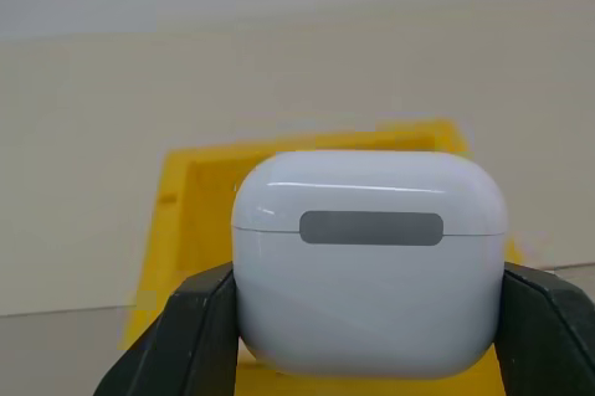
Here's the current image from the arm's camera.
To fit around the white case, the fingers should spread 5 centimetres.
The distance between the lens and the white case is 8 centimetres.
